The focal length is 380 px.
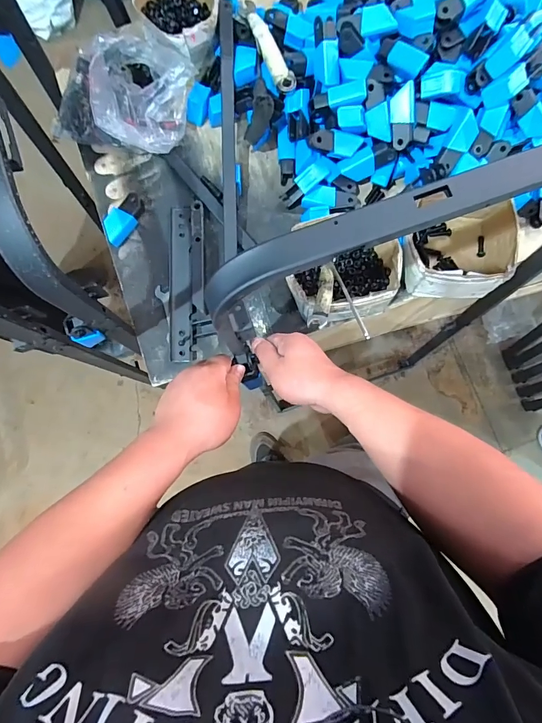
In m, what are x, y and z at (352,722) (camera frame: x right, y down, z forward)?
(0.040, 0.175, 0.187)

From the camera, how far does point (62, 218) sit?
1.40 metres

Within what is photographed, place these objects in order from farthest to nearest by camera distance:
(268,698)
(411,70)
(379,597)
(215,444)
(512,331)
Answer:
(512,331) → (411,70) → (215,444) → (379,597) → (268,698)

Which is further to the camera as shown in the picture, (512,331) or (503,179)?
(512,331)

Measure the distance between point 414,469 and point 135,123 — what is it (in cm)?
60.5

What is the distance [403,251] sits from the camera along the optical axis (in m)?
0.57

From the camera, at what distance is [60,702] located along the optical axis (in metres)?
0.20

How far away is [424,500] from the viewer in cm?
34.1

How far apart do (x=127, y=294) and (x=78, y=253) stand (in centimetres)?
91.3

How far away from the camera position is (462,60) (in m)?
0.57

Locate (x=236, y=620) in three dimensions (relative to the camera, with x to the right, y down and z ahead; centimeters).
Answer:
(-2.2, 16.5, 24.6)

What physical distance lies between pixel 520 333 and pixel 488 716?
1488 millimetres

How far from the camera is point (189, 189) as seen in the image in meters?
0.64

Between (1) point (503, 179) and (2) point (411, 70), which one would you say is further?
(2) point (411, 70)

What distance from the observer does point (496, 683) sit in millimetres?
178

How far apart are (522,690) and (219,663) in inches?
6.12

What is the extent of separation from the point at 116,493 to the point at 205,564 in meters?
0.11

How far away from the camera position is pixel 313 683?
0.688ft

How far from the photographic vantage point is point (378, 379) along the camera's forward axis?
1372mm

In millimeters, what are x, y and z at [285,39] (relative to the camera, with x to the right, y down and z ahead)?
(24, -526, 619)

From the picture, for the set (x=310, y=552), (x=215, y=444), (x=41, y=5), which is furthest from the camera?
(x=41, y=5)

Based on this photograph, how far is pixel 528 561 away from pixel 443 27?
2.310 ft

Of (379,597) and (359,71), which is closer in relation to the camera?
(379,597)
